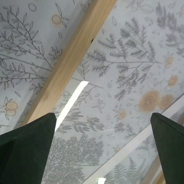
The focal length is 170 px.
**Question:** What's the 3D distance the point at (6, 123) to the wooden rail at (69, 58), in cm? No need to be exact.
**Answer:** Roughly 10 centimetres

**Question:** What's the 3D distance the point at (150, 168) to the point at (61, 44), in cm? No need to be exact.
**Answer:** Roughly 31 centimetres

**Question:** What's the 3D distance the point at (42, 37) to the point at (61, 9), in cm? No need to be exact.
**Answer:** Roughly 3 centimetres

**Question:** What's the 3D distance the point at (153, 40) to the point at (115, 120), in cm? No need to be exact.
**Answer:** Roughly 12 centimetres

